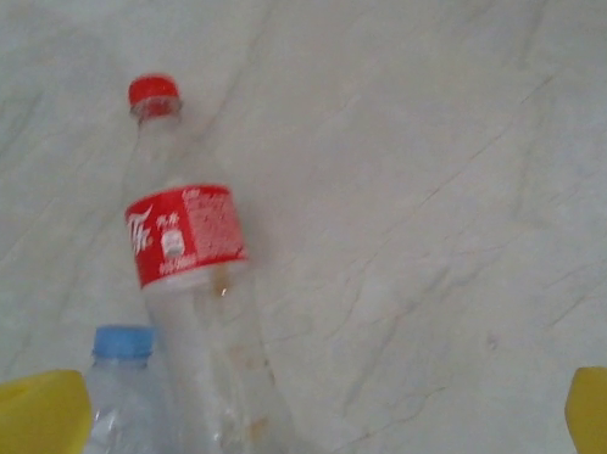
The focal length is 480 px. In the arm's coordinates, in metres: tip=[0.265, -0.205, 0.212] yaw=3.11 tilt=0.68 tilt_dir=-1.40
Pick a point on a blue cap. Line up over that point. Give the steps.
Blue cap: pixel (124, 342)
Spot straight below the gripper: (378, 341)
Gap right in the picture: about -0.135 m
Gap up in the picture: about 0.001 m
Picture right, in the arm's axes = (cos(yaw), sin(yaw)) = (cos(3.11), sin(3.11)) = (-1.000, 0.032)
Picture up, in the arm's axes = (-sin(yaw), cos(yaw)) = (-0.032, -1.000)
Move = gap right * picture right + gap up * picture up = -0.135 * (-1.000, 0.032) + 0.001 * (-0.032, -1.000) = (0.135, -0.005) m
Goal = tip + move = (0.265, -0.205) + (0.135, -0.005) = (0.400, -0.210) m
Distance to move = sqrt(0.135^2 + (-0.005)^2) = 0.135 m
Already lined up (within 0.02 m)? 0.135 >= 0.02, so no
